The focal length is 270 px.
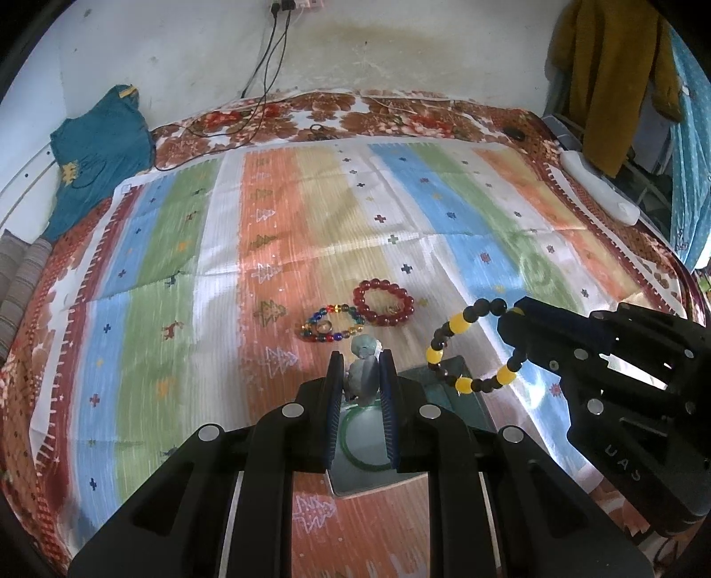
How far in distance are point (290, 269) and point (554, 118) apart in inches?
54.26

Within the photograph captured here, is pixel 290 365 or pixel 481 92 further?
pixel 481 92

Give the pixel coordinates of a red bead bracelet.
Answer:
(385,306)

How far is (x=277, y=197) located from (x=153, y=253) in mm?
250

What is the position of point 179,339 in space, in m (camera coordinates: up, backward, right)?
(-0.057, -0.283, -0.225)

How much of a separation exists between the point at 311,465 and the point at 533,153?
1.117 metres

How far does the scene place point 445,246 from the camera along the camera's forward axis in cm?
40.8

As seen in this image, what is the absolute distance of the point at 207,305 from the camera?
31.7 centimetres

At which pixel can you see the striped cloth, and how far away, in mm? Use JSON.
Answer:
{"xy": [178, 249], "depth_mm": 372}

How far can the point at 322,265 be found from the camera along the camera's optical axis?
0.375 meters

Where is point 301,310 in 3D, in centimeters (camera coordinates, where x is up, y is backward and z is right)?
(-2.1, -33.1, -7.2)

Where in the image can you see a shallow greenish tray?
(453,369)

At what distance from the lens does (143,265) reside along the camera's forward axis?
34.8 cm

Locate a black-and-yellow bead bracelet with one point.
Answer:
[471, 343]

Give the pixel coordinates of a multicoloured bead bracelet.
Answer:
(331, 323)

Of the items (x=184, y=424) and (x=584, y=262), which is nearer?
(x=184, y=424)

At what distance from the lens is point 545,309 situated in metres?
0.116

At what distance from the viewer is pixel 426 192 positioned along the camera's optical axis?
1.684 feet

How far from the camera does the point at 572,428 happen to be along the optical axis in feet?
0.206

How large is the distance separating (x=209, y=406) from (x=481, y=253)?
0.439 m

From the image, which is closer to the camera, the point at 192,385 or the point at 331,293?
the point at 192,385

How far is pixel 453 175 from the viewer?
0.582 m

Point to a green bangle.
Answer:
(351, 445)
